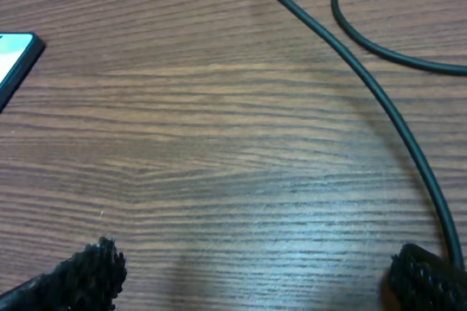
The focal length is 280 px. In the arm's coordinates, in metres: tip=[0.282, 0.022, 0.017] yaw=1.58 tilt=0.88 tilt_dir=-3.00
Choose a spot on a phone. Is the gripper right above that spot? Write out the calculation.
Phone: at (16, 48)
Going straight down, the gripper lands at: (273, 263)
Offset right in the image ~ -0.196 m
Offset up in the image ~ 0.153 m
Image right, in the arm's axes = (cos(yaw), sin(yaw)) = (cos(1.58), sin(1.58)) = (-0.009, 1.000)
Image up, in the arm's axes = (-sin(yaw), cos(yaw)) = (-1.000, -0.009)
Move = offset right * image right + offset up * image up = -0.196 * (-0.009, 1.000) + 0.153 * (-1.000, -0.009) = (-0.151, -0.197) m
New position = tip + move = (0.282, 0.022) + (-0.151, -0.197) = (0.131, -0.175) m
Length of the move = sqrt((-0.151)**2 + (-0.197)**2) = 0.248 m
Lined up (within 0.02 m)? 0.248 >= 0.02, so no
